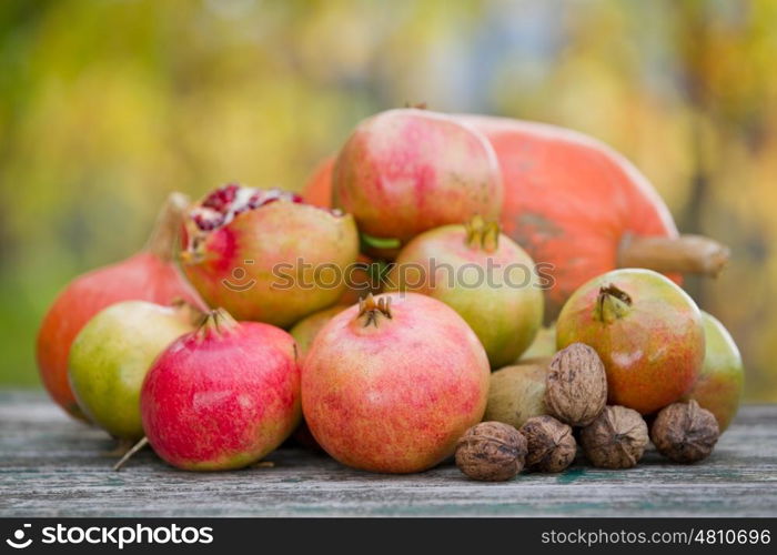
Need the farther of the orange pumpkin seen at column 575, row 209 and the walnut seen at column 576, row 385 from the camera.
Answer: the orange pumpkin
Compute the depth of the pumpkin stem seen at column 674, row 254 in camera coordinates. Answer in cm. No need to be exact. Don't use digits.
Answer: eighty-five centimetres
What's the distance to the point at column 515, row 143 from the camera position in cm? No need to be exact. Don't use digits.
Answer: ninety-four centimetres
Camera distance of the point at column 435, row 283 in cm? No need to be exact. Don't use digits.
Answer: seventy-two centimetres
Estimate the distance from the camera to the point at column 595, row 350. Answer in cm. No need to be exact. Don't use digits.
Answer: sixty-eight centimetres
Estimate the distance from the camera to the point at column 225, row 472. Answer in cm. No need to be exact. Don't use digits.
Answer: sixty-nine centimetres
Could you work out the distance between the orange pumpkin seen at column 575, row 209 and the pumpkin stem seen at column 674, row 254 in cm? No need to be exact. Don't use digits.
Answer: eight centimetres
